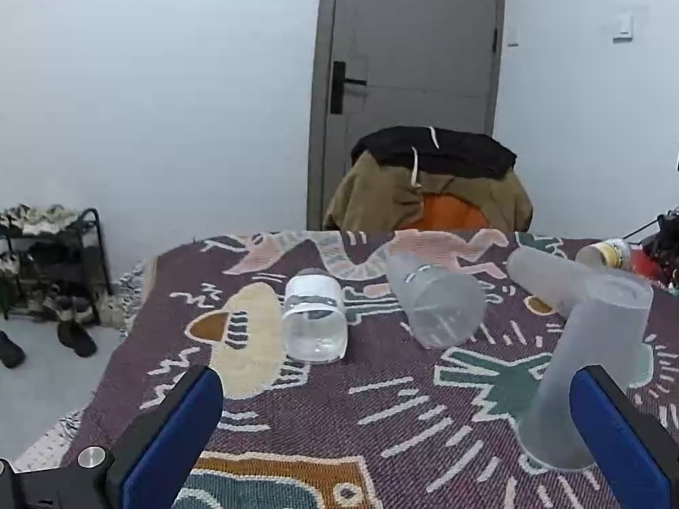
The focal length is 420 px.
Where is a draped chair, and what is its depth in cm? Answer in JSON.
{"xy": [431, 188], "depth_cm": 126.8}
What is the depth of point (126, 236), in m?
1.673
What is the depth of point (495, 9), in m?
1.765
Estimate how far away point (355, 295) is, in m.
0.540
